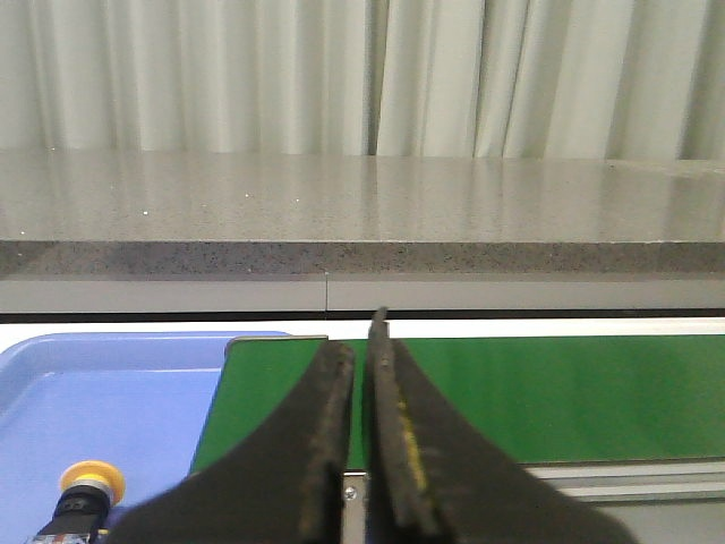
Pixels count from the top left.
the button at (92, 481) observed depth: 34 centimeters
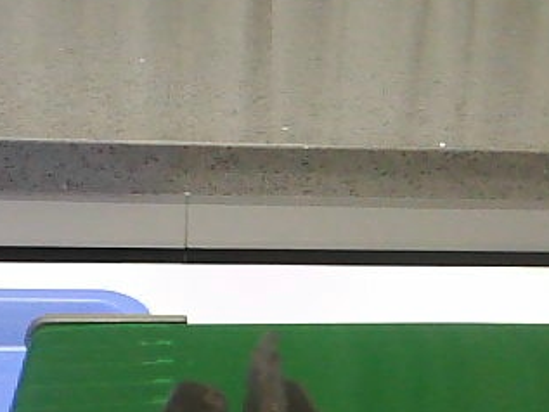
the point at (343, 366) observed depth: 40 centimeters
